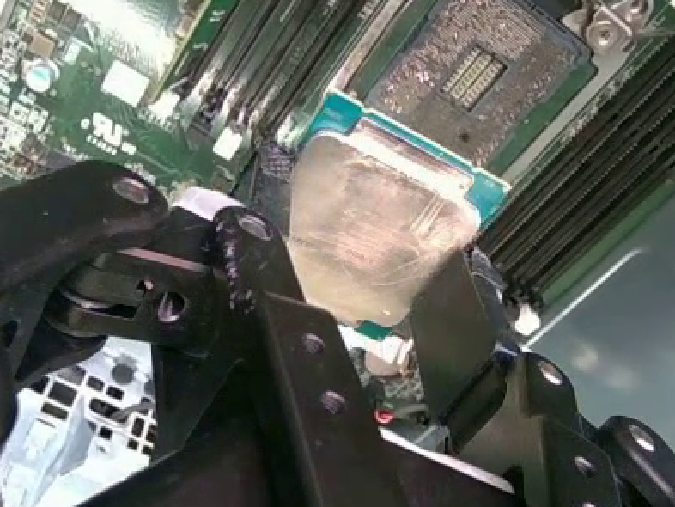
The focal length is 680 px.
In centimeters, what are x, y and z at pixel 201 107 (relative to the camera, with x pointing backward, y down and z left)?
(-22.3, -4.8, 4.4)

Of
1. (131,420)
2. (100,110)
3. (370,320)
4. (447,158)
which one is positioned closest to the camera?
(447,158)

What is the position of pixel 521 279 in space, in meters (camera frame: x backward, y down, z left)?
(-0.270, 0.010, -0.072)

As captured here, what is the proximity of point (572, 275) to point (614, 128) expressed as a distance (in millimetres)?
63

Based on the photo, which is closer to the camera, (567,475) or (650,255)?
(567,475)

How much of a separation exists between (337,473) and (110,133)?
0.201 m

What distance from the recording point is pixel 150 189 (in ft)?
0.349

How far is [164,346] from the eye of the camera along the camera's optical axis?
0.108m

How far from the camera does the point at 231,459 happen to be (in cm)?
7.2

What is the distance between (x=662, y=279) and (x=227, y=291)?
0.632ft

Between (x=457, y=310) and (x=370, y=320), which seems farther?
(x=370, y=320)

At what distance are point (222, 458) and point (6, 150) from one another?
211 millimetres

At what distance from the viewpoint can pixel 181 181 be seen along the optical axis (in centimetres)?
25.1

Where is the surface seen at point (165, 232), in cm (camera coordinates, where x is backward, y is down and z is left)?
(-10.9, -0.3, 2.7)

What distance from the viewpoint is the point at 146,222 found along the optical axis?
100 millimetres

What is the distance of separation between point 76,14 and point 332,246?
0.430ft

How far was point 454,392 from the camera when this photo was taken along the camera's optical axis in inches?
5.07

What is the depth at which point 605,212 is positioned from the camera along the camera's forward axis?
10.13 inches

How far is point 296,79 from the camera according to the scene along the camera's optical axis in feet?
0.750

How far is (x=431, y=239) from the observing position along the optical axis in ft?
0.489

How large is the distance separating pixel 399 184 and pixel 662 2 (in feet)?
0.440

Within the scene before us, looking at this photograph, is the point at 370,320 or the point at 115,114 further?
the point at 115,114

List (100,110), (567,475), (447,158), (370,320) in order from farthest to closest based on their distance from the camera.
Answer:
(100,110), (370,320), (447,158), (567,475)
